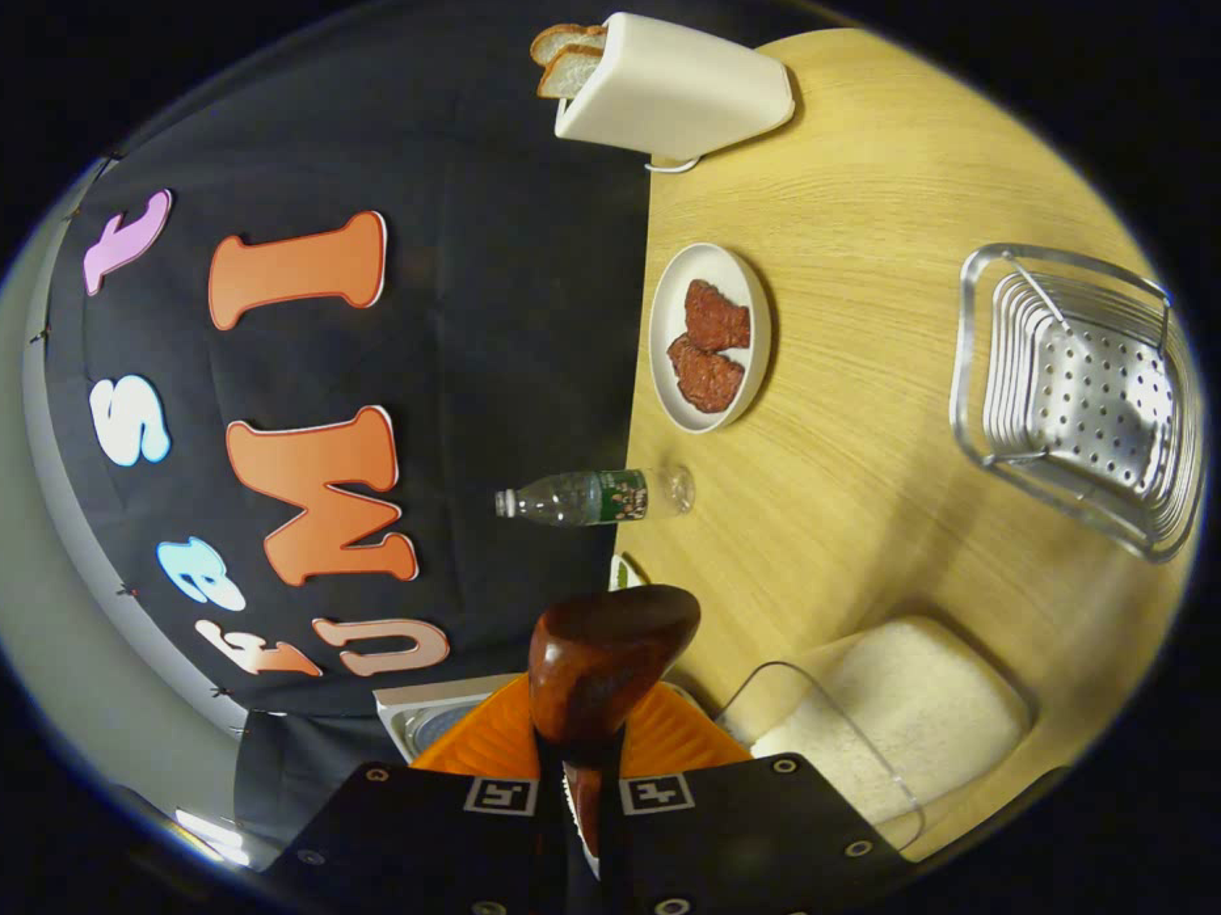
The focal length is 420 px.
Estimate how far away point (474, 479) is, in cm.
64.3
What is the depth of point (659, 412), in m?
0.548
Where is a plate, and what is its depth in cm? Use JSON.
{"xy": [707, 265], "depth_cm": 34.0}
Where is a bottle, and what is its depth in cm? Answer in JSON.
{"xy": [590, 497], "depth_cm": 41.4}
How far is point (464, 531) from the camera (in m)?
0.686
